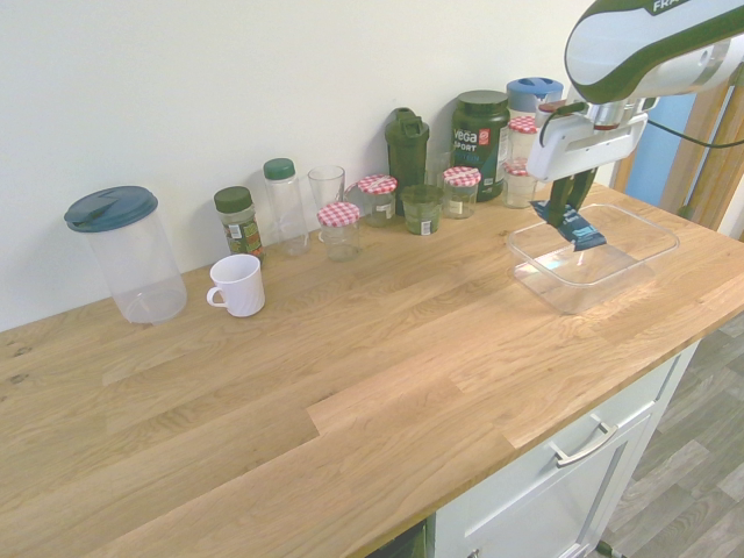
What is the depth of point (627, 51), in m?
0.423
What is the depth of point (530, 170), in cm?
62.0
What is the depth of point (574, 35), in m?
0.467
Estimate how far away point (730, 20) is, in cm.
34.9
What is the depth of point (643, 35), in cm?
40.8
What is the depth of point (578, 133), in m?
0.591
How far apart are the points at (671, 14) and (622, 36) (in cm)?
4.3
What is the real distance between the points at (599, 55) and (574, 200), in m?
0.293
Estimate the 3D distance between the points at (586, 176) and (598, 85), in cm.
23.7
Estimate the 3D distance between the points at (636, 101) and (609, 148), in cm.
8.3
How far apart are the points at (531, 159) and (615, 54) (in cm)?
19.0
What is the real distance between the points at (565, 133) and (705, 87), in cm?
14.4
